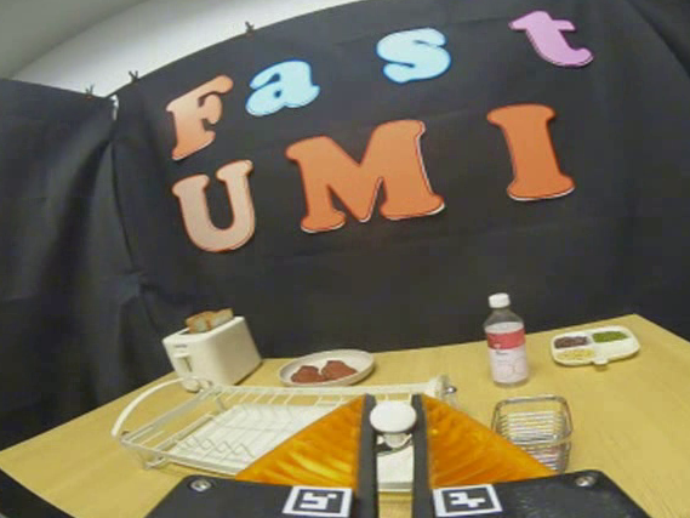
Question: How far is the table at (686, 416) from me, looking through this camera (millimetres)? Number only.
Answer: 312

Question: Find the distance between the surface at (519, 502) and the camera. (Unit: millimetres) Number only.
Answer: 61

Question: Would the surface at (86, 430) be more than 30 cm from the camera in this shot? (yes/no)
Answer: Yes

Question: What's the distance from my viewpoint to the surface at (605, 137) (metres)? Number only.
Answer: 0.72

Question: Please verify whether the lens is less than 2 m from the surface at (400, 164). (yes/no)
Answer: Yes

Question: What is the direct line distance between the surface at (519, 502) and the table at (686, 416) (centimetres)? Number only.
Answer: 48

